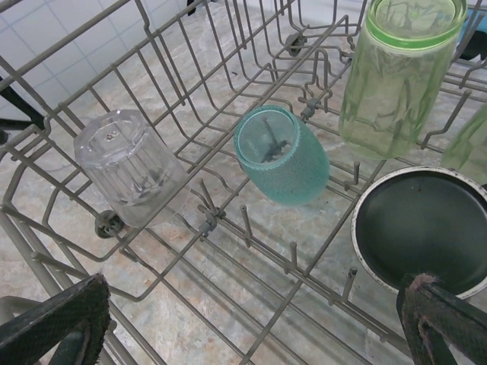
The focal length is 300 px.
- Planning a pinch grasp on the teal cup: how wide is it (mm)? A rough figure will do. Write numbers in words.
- sixty-two millimetres
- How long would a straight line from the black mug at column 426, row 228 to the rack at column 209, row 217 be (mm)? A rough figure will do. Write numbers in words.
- one hundred ninety-six millimetres
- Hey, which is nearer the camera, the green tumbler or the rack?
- the green tumbler
